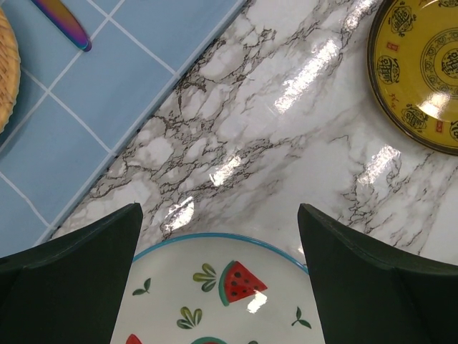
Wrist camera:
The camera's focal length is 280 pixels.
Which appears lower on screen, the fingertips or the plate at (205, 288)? the plate at (205, 288)
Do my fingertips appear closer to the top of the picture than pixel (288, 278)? yes
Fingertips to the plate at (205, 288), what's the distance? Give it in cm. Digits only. 9.7
